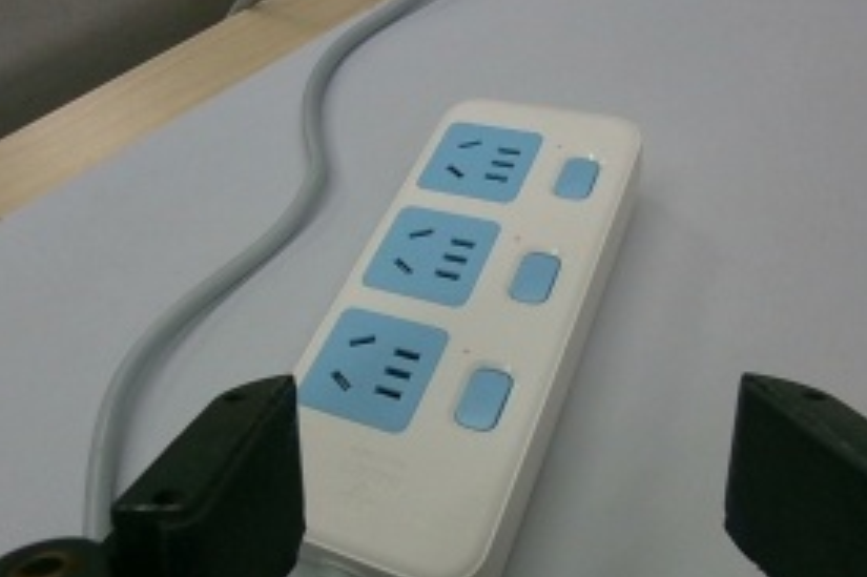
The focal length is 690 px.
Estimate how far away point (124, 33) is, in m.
1.659
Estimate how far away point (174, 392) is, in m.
0.231
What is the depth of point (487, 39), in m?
0.319
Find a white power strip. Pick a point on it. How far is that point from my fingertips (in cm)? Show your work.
Where the fingertips would meet: pixel (521, 418), depth ≈ 11.4 cm
White power strip: pixel (442, 354), depth ≈ 18.8 cm
Ahead = object depth - fingertip depth = 18.8 - 11.4 = 7.4 cm
Right of the fingertips ≈ -1.5 cm
Down from the fingertips ≈ -1.2 cm
Distance = sqrt(ahead^2 + right^2 + down^2) = sqrt(7.4^2 + (-1.5)^2 + (-1.2)^2) = 7.6 cm
